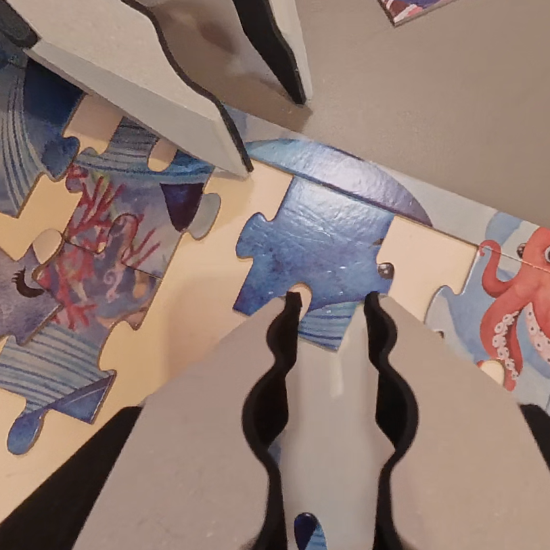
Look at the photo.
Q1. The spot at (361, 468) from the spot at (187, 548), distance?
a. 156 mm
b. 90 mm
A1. b

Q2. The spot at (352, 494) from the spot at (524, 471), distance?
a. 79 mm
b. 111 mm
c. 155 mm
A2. a

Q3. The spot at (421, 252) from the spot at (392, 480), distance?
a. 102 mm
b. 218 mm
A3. a

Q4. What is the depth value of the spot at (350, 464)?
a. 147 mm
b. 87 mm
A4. a

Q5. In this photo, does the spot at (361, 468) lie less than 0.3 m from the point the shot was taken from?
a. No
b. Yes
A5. b

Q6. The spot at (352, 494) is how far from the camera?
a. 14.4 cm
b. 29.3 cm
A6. a

